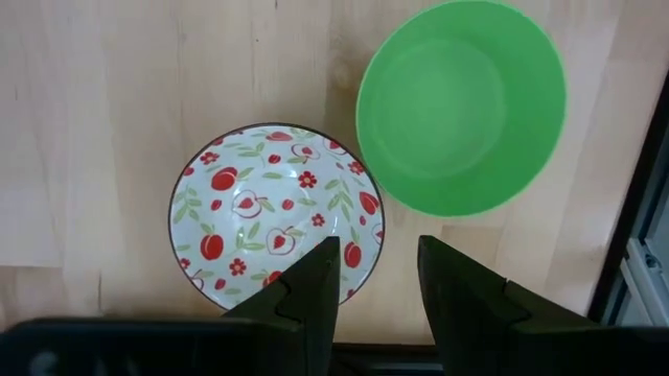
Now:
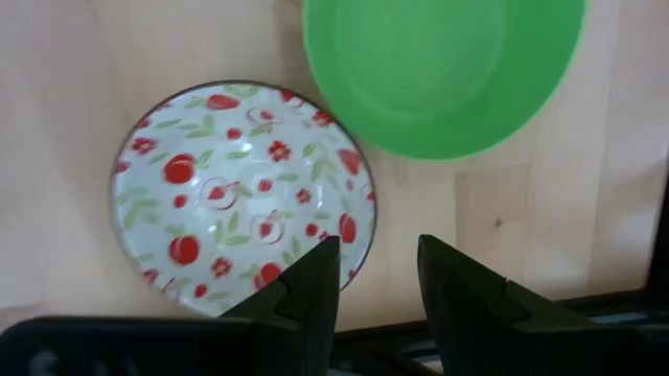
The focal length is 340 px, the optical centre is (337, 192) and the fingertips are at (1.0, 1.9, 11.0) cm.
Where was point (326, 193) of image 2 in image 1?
[339, 222]
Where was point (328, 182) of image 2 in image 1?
[342, 213]
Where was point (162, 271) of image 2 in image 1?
[192, 261]
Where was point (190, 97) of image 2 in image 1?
[260, 130]
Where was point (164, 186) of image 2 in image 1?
[208, 191]
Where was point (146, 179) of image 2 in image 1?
[199, 183]
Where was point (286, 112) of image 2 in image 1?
[326, 154]
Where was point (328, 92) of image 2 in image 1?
[364, 147]
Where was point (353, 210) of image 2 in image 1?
[361, 242]
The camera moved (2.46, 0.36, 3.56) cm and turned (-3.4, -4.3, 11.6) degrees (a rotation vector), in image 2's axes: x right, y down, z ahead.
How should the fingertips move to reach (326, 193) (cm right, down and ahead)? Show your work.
Match in image 1: (339, 222)
Lens distortion: small
Without the rotation = (339, 222) rotated by (3.4, 4.3, -11.6) degrees = (368, 198)
Disparity in x = 368 - 326 = 42 px
Pixels from centre = 368 - 337 = 31 px
Depth = (focal length × move right - pixels from centre × move ahead) / disparity = (340 × 2.46 - 31 × 3.56) / 42 = (836.4 - 110.36) / 42 = 726.04 / 42 = 17.3 cm
Right of the camera = (x - centre x) × depth / focal length = (326 - 337) × 17.3 / 340 = -0.6 cm
Down from the camera = (y - centre y) × depth / focal length = (193 - 192) × 17.3 / 340 = 0.1 cm
From the fingertips = (right, down, depth) - fingertips = (-0.6, 0.1, 17.3) - (1.0, 1.9, 11.0) = (-1.6, -1.8, 6.3) cm
Between the fingers? no
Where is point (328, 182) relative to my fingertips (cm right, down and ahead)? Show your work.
Match in image 1: (342, 213)
Lens distortion: small
Without the rotation = (342, 213) rotated by (3.4, 4.3, -11.6) degrees = (370, 189)
Disparity in x = 370 - 328 = 42 px
Pixels from centre = 370 - 337 = 33 px
Depth = (focal length × move right - pixels from centre × move ahead) / disparity = (340 × 2.46 - 33 × 3.56) / 42 = (836.4 - 117.48) / 42 = 718.92 / 42 = 17.1 cm
Right of the camera = (x - centre x) × depth / focal length = (328 - 337) × 17.1 / 340 = -0.5 cm
Down from the camera = (y - centre y) × depth / focal length = (182 - 192) × 17.1 / 340 = -0.5 cm
From the fingertips = (right, down, depth) - fingertips = (-0.5, -0.5, 17.1) - (1.0, 1.9, 11.0) = (-1.5, -2.4, 6.1) cm
Between the fingers? no
